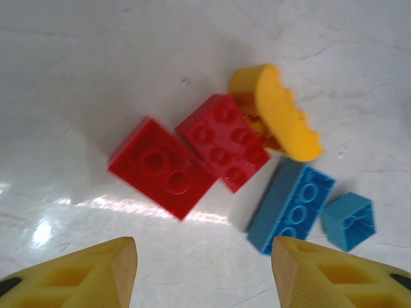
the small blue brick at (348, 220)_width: 42 millimetres
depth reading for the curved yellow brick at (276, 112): 129 millimetres
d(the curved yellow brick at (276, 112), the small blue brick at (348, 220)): 126 millimetres
